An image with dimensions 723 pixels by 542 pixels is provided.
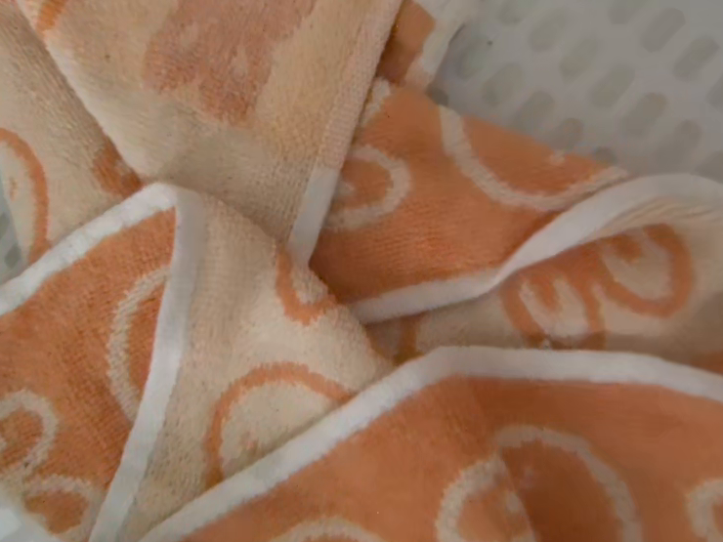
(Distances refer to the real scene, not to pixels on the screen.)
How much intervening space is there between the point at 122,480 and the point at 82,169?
0.07m

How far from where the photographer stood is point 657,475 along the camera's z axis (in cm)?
14.4

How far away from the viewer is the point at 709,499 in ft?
0.46

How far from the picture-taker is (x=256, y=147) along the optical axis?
0.515 ft

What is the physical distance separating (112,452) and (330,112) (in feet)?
0.29

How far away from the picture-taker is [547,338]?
0.15 meters

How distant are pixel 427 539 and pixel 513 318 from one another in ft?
0.16

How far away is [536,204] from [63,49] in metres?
0.12

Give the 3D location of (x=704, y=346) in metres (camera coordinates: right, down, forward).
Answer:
(0.075, 0.015, 0.145)

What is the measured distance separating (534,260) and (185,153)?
0.280ft

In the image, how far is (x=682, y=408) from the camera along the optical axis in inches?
5.47

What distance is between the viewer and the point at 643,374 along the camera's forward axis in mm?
141

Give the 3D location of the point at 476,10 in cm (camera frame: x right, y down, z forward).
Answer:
(3.0, -6.4, 16.7)

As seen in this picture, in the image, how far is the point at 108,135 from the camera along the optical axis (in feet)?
0.52

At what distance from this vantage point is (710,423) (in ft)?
0.45

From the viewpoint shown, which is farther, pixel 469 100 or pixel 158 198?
pixel 469 100

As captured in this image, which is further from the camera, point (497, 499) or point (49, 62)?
point (49, 62)

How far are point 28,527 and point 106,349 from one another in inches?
1.89

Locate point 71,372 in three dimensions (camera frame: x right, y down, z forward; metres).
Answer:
(-0.067, 0.022, 0.156)

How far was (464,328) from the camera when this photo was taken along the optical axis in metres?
0.16

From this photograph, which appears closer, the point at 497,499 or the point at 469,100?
the point at 497,499
